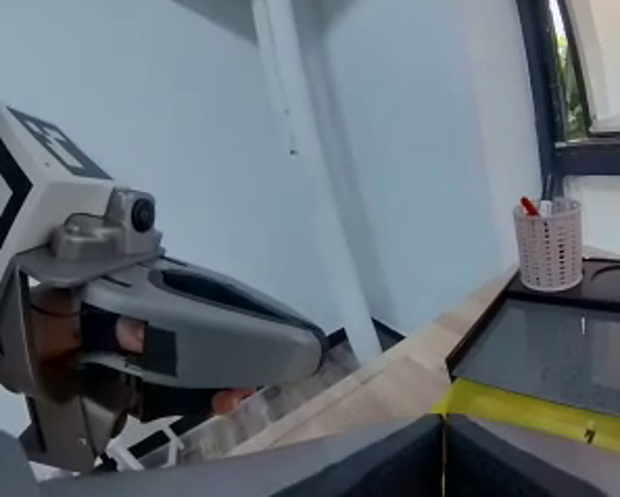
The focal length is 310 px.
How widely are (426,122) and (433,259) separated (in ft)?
1.543

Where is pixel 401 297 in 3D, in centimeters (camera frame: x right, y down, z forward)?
(40.1, 22.4, 137.8)

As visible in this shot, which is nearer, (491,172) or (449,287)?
(491,172)

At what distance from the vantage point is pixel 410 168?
0.967 metres

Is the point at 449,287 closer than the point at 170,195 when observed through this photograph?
Yes

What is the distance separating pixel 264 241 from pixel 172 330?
155.6cm

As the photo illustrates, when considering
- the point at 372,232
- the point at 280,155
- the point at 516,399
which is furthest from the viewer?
the point at 280,155

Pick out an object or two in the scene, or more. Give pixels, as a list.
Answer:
- box (554,416)

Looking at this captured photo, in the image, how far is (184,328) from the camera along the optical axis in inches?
5.06

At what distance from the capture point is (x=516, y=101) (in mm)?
660

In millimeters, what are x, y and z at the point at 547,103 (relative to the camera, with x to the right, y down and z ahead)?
(616, -427, 656)

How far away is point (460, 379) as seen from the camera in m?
0.278

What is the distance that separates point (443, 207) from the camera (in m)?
0.876

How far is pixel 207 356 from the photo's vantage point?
13.2 cm

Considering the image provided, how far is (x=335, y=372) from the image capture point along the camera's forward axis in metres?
1.652

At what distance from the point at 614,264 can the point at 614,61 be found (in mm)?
794

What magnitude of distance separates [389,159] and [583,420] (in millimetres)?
1006

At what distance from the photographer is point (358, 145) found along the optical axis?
1244mm
